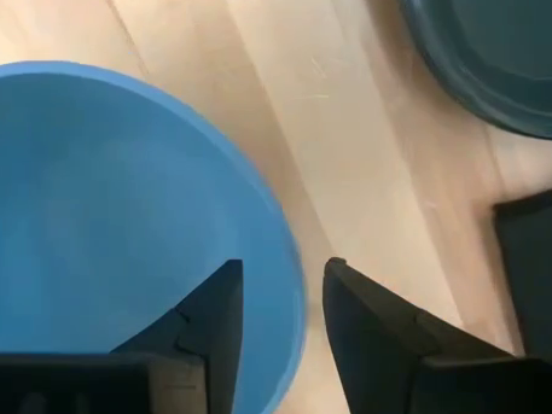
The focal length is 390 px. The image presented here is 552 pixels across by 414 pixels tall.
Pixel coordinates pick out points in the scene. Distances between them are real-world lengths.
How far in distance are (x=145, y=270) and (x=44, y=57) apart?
0.11 metres

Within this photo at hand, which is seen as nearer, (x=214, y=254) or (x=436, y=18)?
(x=436, y=18)

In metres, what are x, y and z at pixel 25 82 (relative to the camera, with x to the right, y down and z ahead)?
(-0.076, -0.038, 0.113)

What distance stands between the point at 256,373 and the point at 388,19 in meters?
0.15

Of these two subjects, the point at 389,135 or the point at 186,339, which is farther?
the point at 389,135

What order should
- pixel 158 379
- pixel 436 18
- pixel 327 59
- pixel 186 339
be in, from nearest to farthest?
pixel 158 379 → pixel 186 339 → pixel 436 18 → pixel 327 59

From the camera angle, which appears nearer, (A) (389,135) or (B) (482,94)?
(B) (482,94)

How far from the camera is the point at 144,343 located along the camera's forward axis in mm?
60

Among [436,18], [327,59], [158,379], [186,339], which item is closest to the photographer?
[158,379]

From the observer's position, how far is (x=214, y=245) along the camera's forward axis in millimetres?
180

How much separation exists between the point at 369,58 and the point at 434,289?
0.11 meters

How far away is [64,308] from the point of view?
174 millimetres

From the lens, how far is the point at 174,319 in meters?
0.07

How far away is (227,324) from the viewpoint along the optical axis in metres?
0.07

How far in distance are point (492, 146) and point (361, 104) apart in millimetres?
58

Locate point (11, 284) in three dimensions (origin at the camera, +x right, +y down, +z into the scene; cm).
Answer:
(-11.5, 3.4, 16.1)

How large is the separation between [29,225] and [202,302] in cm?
12.9

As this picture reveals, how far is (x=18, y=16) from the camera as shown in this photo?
16.6cm

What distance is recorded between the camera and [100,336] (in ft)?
0.59

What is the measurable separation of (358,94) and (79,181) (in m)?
0.13

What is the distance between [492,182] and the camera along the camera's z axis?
6.94 inches

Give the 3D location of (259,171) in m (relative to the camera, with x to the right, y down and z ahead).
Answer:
(-0.008, -0.016, 0.180)

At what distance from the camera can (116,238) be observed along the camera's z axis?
0.598 ft
